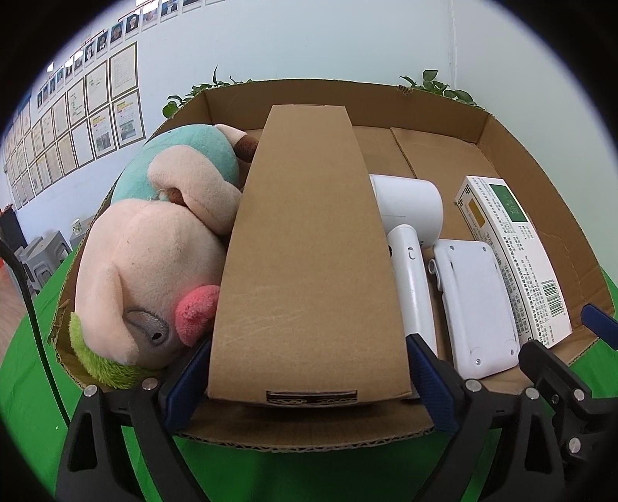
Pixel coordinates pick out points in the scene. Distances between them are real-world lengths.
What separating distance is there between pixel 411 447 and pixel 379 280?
117mm

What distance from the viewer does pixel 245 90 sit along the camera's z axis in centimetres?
26.6

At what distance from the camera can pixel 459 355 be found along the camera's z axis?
123mm

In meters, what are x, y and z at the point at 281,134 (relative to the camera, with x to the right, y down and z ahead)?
(-0.024, -0.107, 0.170)

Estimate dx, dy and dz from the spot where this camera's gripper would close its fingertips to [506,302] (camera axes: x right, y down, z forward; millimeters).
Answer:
(153, -6, 5)

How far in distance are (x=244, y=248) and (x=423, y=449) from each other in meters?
0.17

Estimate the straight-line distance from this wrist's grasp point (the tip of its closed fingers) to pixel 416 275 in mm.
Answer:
75

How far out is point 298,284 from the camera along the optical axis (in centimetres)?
10.0

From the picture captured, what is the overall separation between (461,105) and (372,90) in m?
0.16

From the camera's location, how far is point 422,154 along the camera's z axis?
0.29m

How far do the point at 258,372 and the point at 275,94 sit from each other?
14.01 inches

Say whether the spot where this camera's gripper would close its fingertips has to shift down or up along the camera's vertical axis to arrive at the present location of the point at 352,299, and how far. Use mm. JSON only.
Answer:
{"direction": "up", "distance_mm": 21}

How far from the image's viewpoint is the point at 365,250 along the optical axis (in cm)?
11.1

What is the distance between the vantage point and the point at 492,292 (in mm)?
141

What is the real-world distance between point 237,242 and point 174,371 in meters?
0.07

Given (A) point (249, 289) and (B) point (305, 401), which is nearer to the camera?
(B) point (305, 401)

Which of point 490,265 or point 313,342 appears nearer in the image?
point 313,342

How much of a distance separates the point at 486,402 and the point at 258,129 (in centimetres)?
40.3

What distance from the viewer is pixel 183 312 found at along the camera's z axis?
0.310 ft

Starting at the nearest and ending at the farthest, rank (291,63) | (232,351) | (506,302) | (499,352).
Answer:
(232,351) < (499,352) < (506,302) < (291,63)

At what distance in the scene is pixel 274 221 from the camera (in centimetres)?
11.9

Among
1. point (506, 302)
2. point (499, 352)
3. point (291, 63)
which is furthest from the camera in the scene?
point (291, 63)

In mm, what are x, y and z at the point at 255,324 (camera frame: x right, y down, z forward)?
(-22, 23, 90)

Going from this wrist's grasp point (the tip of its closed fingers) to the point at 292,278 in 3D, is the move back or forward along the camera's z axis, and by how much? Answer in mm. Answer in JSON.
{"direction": "back", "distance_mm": 29}

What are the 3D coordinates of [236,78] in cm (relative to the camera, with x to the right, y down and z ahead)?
(-38.8, -96.3, 88.4)

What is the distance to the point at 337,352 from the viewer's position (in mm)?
85

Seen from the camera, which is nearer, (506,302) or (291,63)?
(506,302)
